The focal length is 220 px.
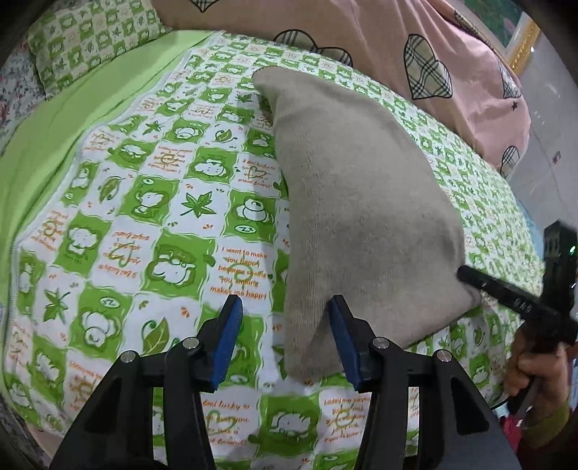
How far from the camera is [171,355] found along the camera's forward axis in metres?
0.066

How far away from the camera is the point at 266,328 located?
134 mm

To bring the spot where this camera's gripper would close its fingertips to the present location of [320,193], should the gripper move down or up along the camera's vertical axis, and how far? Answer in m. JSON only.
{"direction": "up", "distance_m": 0.066}

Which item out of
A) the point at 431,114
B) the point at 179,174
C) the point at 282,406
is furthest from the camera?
the point at 431,114

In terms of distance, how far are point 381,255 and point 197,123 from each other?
23.2 centimetres

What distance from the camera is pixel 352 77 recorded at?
1.344 ft

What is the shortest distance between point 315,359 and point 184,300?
0.285ft

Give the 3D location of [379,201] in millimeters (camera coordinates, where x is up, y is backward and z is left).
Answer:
(29, -144, -66)

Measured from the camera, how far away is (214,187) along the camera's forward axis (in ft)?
0.586

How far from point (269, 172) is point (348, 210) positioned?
10.5 centimetres

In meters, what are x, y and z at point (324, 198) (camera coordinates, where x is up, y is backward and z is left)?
(0.028, -0.134, -0.025)

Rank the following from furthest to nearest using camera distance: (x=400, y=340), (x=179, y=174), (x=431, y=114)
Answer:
(x=431, y=114) → (x=179, y=174) → (x=400, y=340)

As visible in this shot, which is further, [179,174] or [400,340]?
[179,174]

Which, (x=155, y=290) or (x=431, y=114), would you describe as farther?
(x=431, y=114)

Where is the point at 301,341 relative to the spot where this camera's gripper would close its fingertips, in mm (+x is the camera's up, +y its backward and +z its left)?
(-18, 17, -9)

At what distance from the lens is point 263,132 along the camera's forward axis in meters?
0.239

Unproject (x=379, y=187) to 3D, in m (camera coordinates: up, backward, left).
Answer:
(0.042, -0.151, -0.070)

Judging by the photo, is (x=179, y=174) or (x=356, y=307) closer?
(x=356, y=307)

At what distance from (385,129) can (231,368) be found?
0.296 metres

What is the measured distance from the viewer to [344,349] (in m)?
0.087

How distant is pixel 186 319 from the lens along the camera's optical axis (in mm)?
122

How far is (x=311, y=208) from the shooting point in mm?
133

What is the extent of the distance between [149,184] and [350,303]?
0.581 feet

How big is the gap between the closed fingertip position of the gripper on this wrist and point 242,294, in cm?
2.9

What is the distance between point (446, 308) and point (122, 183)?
0.306 metres

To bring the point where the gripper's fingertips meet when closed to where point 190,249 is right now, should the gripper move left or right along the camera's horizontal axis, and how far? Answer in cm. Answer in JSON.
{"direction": "left", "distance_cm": 6.5}

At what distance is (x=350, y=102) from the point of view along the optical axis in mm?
233
